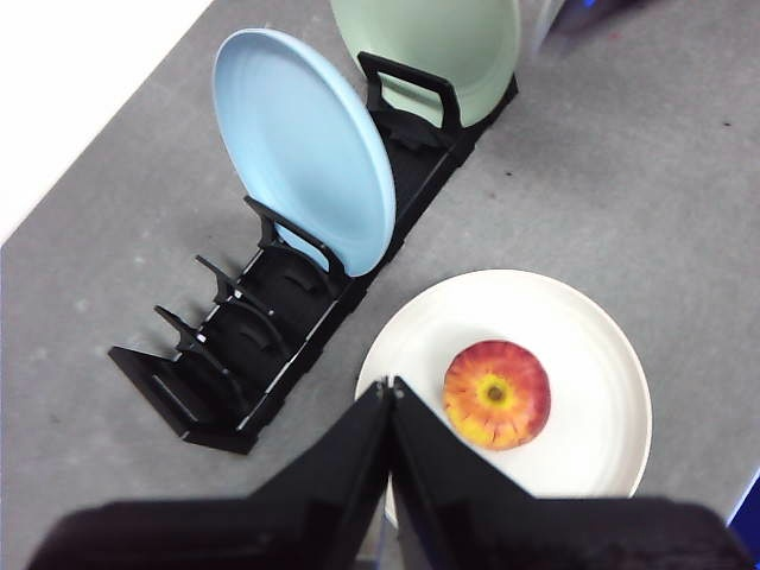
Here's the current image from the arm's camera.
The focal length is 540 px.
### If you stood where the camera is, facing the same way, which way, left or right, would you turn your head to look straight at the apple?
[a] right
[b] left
a

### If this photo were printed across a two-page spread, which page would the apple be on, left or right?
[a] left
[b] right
b

